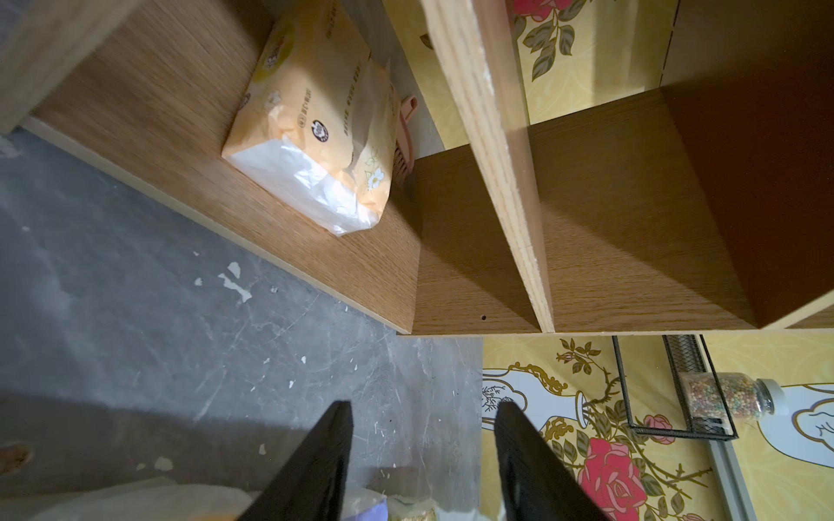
- the tan tissue pack lateral side vs the fingertips: Left
- fingers to the tan tissue pack forward along the gripper's axis: 10.4 cm
- Up/down (gripper camera) from the gripper axis to the tan tissue pack: Up
